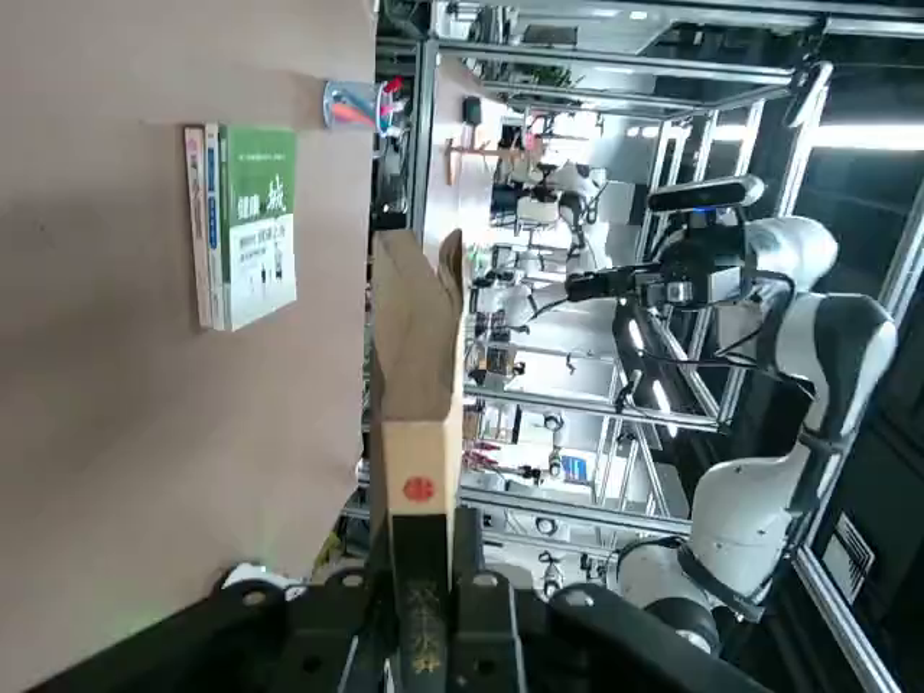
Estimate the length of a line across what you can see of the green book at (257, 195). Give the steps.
Real span ≈ 23.5 cm
Edges: (257, 129), (257, 318)
Apparent span = 318 - 129 = 189 px
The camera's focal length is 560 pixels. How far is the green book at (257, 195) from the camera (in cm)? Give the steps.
Depth = focal length × real span / apparent span = 560 × 23.5 / 189 = 69.6 cm
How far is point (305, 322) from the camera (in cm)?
101.1
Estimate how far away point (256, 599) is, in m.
0.103
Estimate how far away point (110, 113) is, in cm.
50.0
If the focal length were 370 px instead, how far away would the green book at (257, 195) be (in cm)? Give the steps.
Depth = focal length × real span / apparent span = 370 × 23.5 / 189 = 46.0 cm
